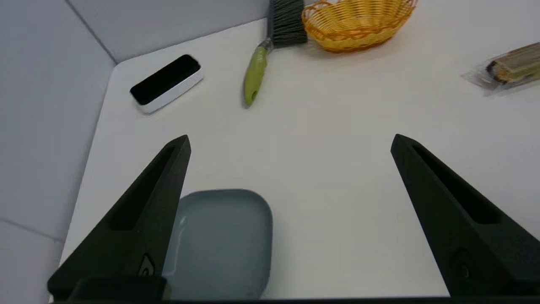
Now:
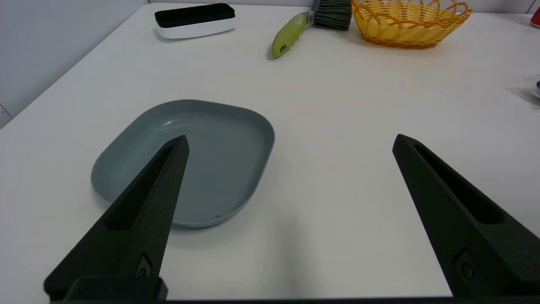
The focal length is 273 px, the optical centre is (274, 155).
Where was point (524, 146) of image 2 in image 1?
[478, 148]
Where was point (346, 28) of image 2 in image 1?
[305, 42]
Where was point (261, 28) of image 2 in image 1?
[227, 66]
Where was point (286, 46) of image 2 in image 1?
[256, 91]
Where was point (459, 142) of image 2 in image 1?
hidden
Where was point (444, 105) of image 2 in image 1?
[407, 118]
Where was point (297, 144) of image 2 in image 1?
[290, 205]
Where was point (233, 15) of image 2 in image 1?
[198, 66]
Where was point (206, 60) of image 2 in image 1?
[190, 126]
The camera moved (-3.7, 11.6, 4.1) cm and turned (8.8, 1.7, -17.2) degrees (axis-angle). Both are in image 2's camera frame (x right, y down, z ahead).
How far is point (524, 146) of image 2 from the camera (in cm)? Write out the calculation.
Same point in image 1: (478, 148)
Lens distortion: small
Corrected for the turn = (478, 148) rotated by (-8.8, -1.7, 17.2) degrees = (457, 249)
Disparity in y = 249 - 146 = 103 px
Pixels from centre = 249 - 155 = 94 px
Depth = (focal length * move down - pixels from centre * move ahead) / disparity = (273 * 11.6 - 94 * 4.1) / 103 = (3166.8 - 385.4) / 103 = 2781.4 / 103 = 27.0 cm
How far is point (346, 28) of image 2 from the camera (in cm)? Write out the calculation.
Same point in image 1: (305, 42)
Lens distortion: small
Corrected for the turn = (305, 42) rotated by (-8.8, -1.7, 17.2) degrees = (320, 100)
Disparity in y = 100 - 28 = 72 px
Pixels from centre = 100 - 155 = -55 px
Depth = (focal length * move down - pixels from centre * move ahead) / disparity = (273 * 11.6 - (-55) * 4.1) / 72 = (3166.8 - (-225.5)) / 72 = 3392.3 / 72 = 47.1 cm
